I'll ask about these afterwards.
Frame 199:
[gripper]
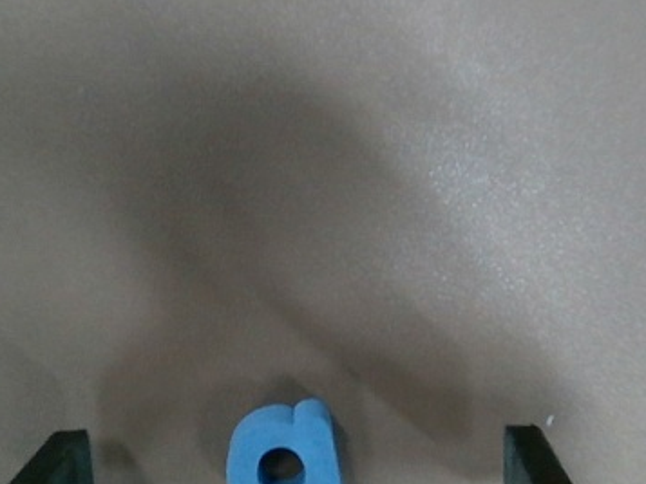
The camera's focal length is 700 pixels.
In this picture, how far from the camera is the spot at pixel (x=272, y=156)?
Roughly 14.6cm from the viewpoint.
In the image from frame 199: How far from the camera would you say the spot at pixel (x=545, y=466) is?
Its depth is about 13.1cm.
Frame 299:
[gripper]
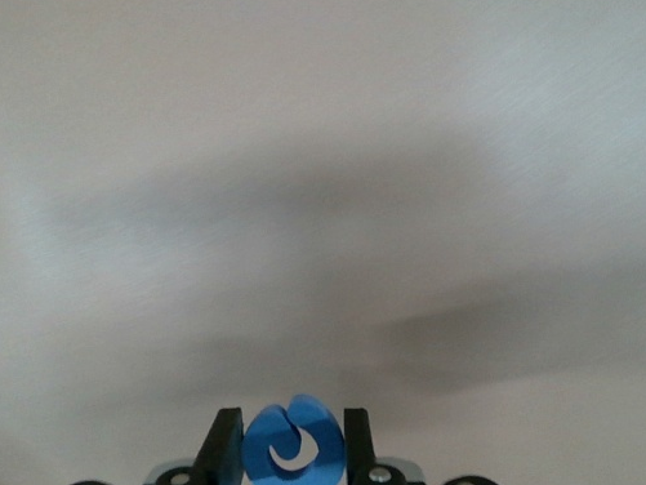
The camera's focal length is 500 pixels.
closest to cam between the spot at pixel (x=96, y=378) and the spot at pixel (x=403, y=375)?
The nearer one is the spot at pixel (x=403, y=375).
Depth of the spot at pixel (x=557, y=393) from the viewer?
Estimated at 19.4cm.
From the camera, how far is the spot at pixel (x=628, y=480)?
That's 19.4cm.
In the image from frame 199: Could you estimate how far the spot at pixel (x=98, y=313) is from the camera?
15.2cm or so.
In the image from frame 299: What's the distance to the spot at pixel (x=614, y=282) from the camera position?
Depth: 18.4cm.
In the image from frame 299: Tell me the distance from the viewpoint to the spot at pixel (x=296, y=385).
Roughly 21.9cm from the viewpoint.
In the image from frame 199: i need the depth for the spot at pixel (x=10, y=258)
Around 15.0cm.
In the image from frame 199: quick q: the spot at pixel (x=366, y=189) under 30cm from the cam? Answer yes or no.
yes
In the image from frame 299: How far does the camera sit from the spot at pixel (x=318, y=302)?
The depth is 21.1cm.
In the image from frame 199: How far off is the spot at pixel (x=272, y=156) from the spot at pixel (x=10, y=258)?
Roughly 5.9cm in a straight line.
